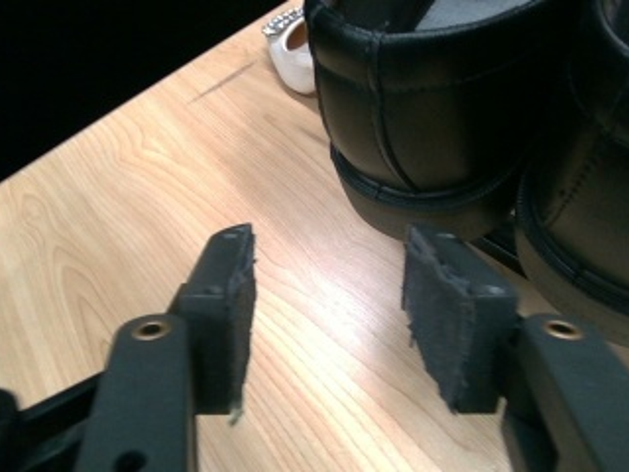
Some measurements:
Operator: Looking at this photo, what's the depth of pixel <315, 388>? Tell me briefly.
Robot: I'd estimate 25 cm.
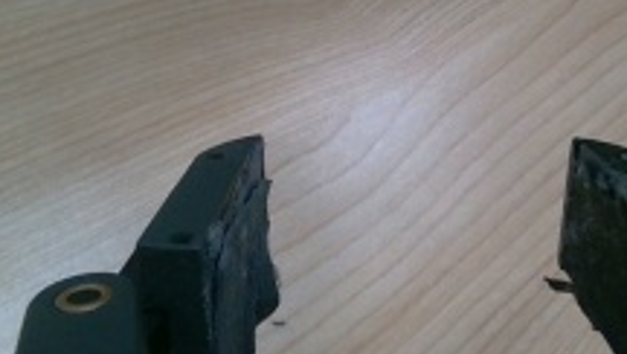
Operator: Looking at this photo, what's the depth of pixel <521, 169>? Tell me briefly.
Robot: I'd estimate 19 cm.
